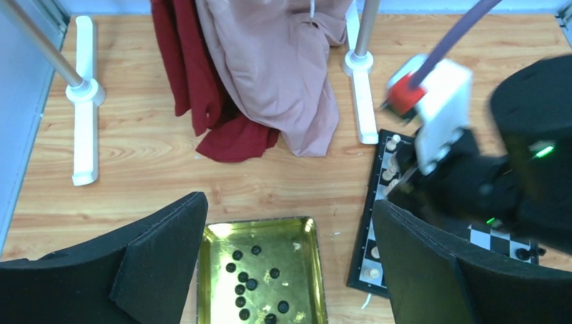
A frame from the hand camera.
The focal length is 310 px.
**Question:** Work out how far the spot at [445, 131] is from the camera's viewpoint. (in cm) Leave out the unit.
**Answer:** 22.8

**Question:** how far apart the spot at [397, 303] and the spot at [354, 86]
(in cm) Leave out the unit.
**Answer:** 52.6

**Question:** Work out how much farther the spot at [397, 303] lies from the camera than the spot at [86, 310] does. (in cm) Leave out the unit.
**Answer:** 5.0

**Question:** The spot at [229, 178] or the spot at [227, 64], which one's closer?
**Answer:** spot at [227, 64]

